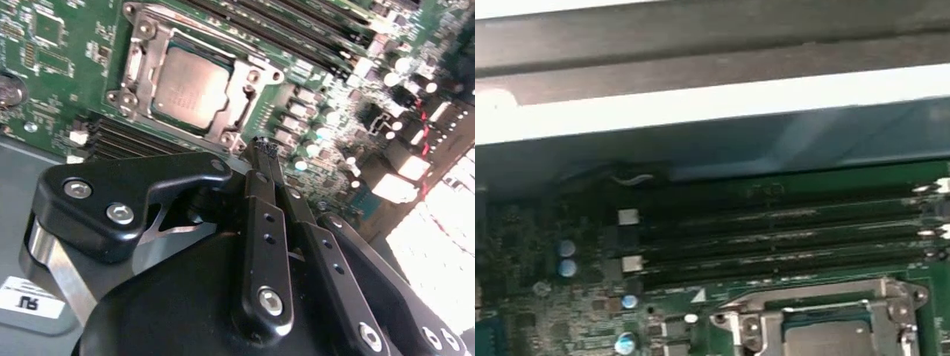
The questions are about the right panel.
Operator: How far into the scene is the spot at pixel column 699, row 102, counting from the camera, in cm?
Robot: 7.0
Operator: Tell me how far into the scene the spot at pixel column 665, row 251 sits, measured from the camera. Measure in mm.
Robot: 212
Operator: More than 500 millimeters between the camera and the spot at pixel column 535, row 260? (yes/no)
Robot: No.
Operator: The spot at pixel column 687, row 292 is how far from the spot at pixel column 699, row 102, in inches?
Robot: 6.1
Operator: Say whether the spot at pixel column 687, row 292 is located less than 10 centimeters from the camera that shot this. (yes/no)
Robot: No.
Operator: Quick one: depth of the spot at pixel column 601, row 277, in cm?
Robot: 21.2
